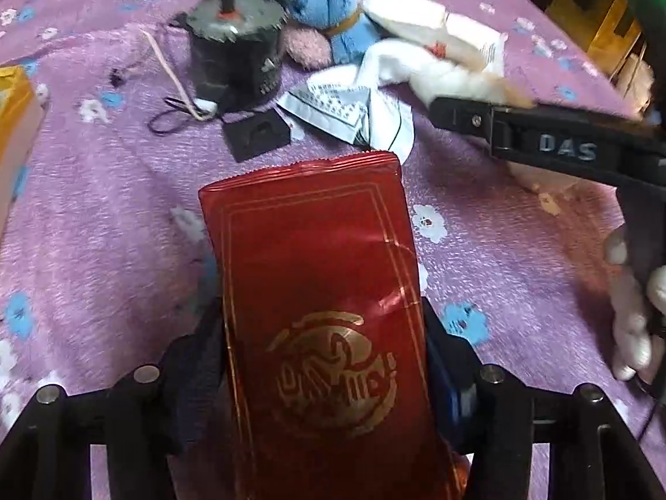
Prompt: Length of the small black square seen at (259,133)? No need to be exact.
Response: Probably 3 cm.

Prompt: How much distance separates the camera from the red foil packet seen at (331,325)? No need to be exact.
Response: Roughly 10 cm from the viewpoint.

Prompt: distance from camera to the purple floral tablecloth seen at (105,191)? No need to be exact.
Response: The camera is 16 cm from the purple floral tablecloth seen at (105,191).

